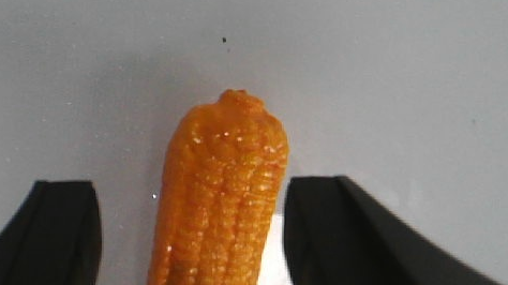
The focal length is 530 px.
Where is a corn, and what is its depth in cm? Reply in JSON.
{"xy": [227, 154], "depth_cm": 18.8}
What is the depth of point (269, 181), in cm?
19.1
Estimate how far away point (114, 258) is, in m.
0.234
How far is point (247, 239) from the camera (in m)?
0.190
